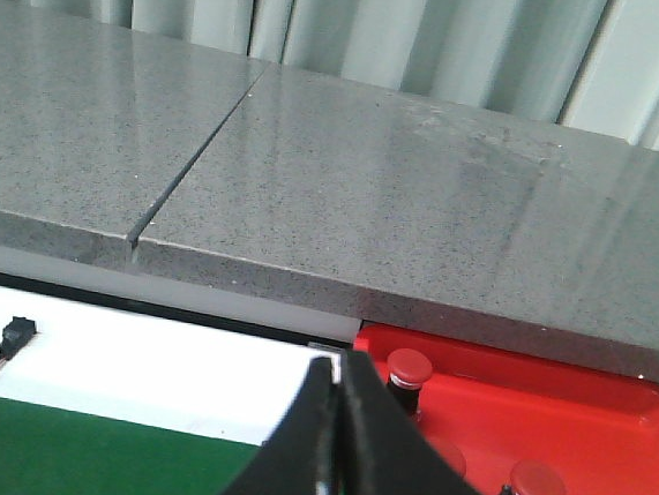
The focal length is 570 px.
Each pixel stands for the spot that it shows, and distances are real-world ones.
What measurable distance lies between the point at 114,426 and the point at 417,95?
2.817ft

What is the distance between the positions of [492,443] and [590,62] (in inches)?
30.84

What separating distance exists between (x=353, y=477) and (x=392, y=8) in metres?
1.053

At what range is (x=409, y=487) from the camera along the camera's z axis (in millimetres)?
69

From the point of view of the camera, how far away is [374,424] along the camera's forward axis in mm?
85

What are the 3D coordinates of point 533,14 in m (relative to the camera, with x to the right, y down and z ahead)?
(0.363, -0.414, 1.011)

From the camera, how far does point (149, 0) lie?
1036 mm

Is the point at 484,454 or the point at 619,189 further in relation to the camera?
the point at 619,189

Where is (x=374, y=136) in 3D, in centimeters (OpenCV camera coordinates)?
(6.8, -16.6, 85.0)

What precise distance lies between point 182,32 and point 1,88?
41.7cm

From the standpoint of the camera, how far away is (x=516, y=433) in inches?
20.92

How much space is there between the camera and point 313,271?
1.726 feet

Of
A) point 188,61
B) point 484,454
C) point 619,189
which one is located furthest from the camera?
point 188,61

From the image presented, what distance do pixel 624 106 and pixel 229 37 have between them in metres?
0.735

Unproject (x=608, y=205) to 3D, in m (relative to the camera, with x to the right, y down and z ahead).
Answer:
(0.390, -0.058, 0.795)

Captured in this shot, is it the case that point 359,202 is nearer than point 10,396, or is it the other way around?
point 10,396

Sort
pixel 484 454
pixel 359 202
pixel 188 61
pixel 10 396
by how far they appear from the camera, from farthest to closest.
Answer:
pixel 188 61, pixel 359 202, pixel 484 454, pixel 10 396

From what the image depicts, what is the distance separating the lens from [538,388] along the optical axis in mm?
573

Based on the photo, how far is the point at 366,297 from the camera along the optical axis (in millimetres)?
528

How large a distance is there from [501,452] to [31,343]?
1.409 ft

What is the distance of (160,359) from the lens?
0.528m

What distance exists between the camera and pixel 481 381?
574 millimetres

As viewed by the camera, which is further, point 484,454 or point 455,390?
point 455,390
